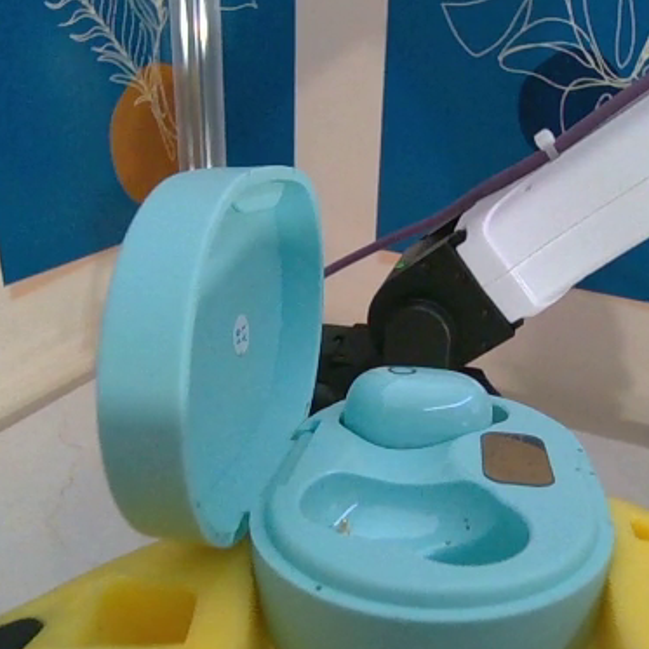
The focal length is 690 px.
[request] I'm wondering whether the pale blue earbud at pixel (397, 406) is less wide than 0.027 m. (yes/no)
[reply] Yes.
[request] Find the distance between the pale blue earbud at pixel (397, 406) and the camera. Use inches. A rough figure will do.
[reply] Roughly 4 in from the viewpoint.
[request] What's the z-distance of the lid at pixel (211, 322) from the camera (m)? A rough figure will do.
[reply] It's 0.08 m away.
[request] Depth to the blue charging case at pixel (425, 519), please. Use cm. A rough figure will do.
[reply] Around 8 cm.
